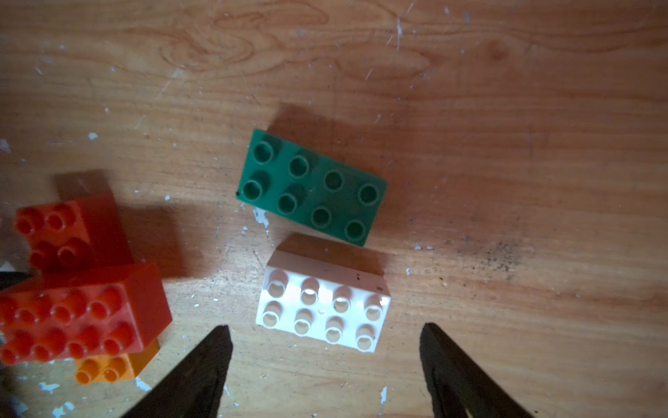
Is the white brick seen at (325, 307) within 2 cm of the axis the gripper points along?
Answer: yep
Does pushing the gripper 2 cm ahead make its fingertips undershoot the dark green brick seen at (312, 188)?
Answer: yep
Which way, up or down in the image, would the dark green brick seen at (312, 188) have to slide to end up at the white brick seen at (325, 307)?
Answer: down
